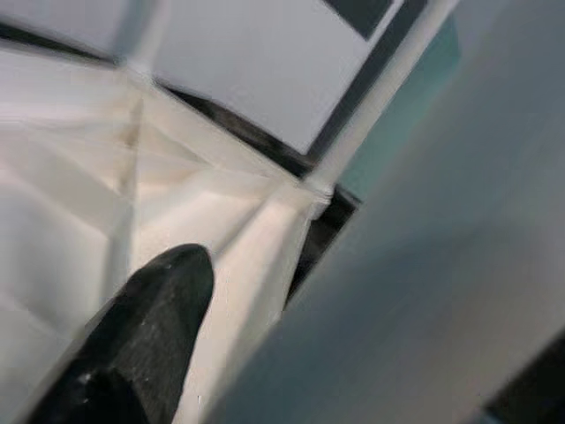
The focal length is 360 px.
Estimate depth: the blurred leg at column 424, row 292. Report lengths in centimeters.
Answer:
7 cm
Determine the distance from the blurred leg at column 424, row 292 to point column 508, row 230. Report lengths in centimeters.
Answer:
2 cm
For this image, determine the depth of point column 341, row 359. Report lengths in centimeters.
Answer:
7 cm
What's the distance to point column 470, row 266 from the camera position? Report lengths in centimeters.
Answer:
6 cm
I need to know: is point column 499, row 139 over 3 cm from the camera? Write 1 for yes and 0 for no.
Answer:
1
